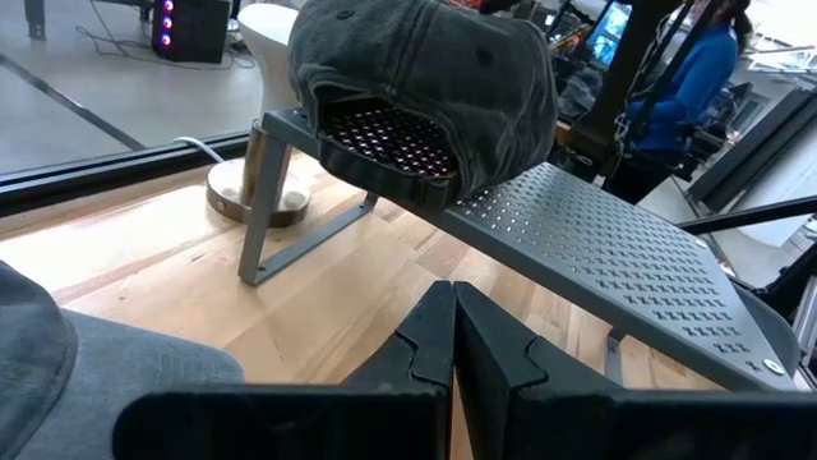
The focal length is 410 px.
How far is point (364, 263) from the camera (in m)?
0.404
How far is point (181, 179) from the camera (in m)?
0.409
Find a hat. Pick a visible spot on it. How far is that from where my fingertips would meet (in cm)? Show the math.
Where the fingertips would meet: pixel (449, 305), depth ≈ 11.0 cm
Hat: pixel (421, 90), depth ≈ 23.0 cm
Forward = object depth - fingertip depth = 23.0 - 11.0 = 12.0 cm
Right of the fingertips ≈ -0.4 cm
Down from the fingertips ≈ -9.9 cm
Total distance = √(forward² + right² + down²) = √(12.0² + (-0.4)² + (-9.9)²) = 15.6 cm
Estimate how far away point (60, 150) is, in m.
1.808
